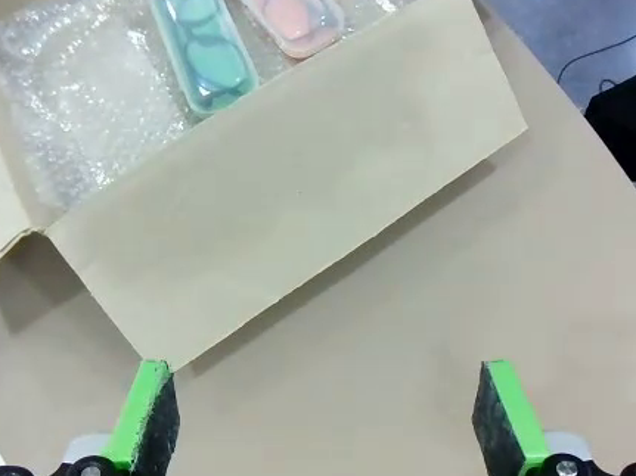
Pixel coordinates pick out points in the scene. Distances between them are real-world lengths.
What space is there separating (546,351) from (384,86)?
247 millimetres

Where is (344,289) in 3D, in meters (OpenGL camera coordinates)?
(0.020, -0.040, -0.408)

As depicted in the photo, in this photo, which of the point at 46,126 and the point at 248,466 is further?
the point at 46,126

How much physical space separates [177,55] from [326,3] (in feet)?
0.47

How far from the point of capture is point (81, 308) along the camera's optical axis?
1.314ft

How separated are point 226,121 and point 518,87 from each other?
0.910 ft

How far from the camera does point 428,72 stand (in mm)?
370

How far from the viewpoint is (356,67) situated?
35.5 centimetres

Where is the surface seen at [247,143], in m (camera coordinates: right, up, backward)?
(-0.046, 0.062, -0.341)

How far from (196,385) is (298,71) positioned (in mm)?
242

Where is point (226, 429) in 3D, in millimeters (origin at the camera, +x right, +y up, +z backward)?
(-70, -145, -382)

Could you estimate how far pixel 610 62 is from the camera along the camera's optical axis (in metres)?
1.42

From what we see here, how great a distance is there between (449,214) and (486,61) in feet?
0.42

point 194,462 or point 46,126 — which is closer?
point 194,462

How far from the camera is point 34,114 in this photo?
0.43 metres

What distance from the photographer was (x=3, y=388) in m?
0.38

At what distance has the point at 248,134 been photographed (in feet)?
1.12

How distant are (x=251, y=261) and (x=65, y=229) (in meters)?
0.13

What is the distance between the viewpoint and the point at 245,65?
43.2 centimetres

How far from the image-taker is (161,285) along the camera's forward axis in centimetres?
34.1

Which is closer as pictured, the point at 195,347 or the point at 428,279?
the point at 195,347
